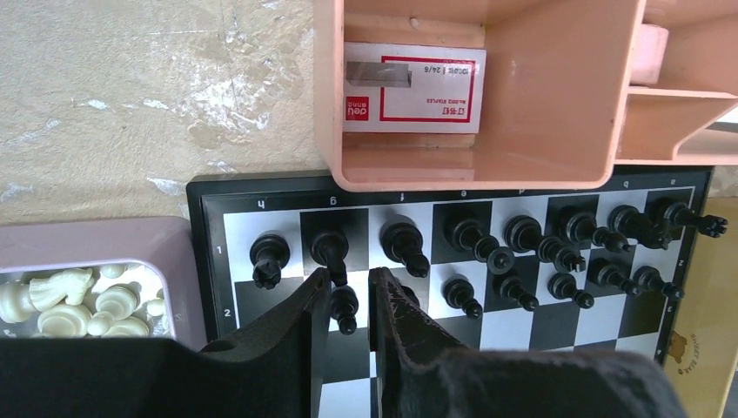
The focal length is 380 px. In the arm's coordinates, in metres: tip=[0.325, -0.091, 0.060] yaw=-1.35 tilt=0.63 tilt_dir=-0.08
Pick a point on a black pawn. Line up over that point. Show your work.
Black pawn: pixel (270, 248)
Spot straight below the gripper: (345, 253)
Gap right in the picture ~ -0.032 m
Gap up in the picture ~ 0.006 m
Picture right, in the arm's axes = (cos(yaw), sin(yaw)) = (cos(-1.35), sin(-1.35)) = (0.219, -0.976)
Picture up, in the arm's axes = (-sin(yaw), cos(yaw)) = (0.976, 0.219)
Move = gap right * picture right + gap up * picture up = -0.032 * (0.219, -0.976) + 0.006 * (0.976, 0.219) = (-0.001, 0.033) m
Target = tip + move = (0.325, -0.091) + (-0.001, 0.033) = (0.324, -0.058) m
Distance to move = sqrt((-0.001)**2 + 0.033**2) = 0.033 m
Lined up already (within 0.02 m)? 0.033 >= 0.02, so no
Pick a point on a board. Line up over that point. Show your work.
Board: pixel (244, 206)
Spot straight below the gripper: (345, 253)
Gap right in the picture ~ -0.043 m
Gap up in the picture ~ 0.023 m
Picture right, in the arm's axes = (cos(yaw), sin(yaw)) = (cos(-1.35), sin(-1.35)) = (0.219, -0.976)
Picture up, in the arm's axes = (-sin(yaw), cos(yaw)) = (0.976, 0.219)
Move = gap right * picture right + gap up * picture up = -0.043 * (0.219, -0.976) + 0.023 * (0.976, 0.219) = (0.013, 0.047) m
Target = tip + move = (0.325, -0.091) + (0.013, 0.047) = (0.338, -0.044) m
Distance to move = sqrt(0.013**2 + 0.047**2) = 0.049 m
Lined up already (within 0.02 m)? 0.049 >= 0.02, so no
